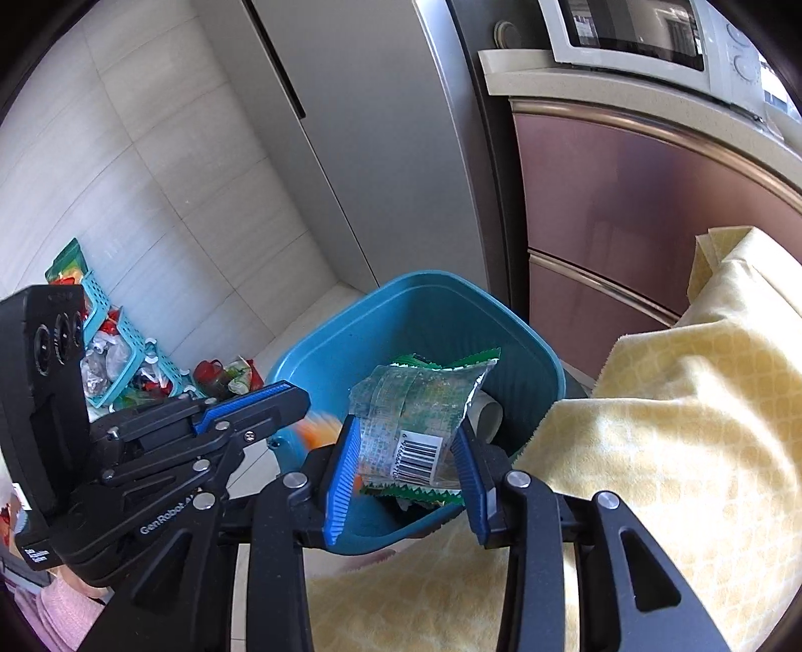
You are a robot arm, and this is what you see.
Not the pixel distance, the real one: how far is the blue bin @ (435, 315) from the barcode @ (416, 454)?
[A] 290 millimeters
[B] 189 millimeters
[C] 445 millimeters
[B] 189 millimeters

Quick check: width of the barcode @ (416, 454)? A rough figure will do.
16 millimeters

What's the camera depth reading for the barcode @ (416, 454)?
[A] 112 millimeters
[B] 200 millimeters
[A] 112 millimeters

